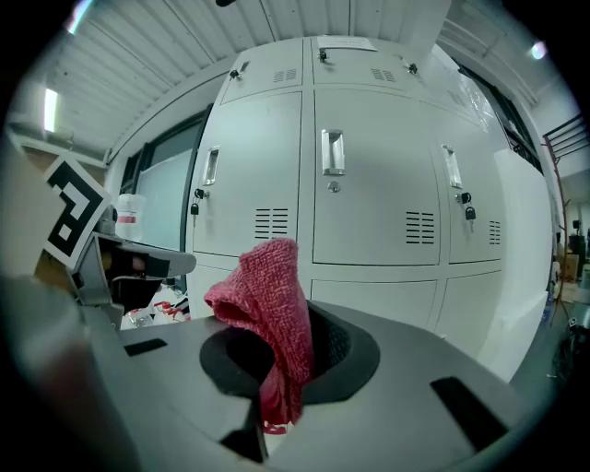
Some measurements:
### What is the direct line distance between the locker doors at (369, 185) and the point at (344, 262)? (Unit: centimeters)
Approximately 15.0 centimeters.

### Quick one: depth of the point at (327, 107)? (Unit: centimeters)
Approximately 25.5 centimeters.

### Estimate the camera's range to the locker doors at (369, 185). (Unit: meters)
Approximately 0.236 meters.

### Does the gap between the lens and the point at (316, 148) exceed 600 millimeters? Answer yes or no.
No.

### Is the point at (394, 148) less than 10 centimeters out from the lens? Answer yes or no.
No.

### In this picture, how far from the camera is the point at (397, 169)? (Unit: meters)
Approximately 0.225 meters.

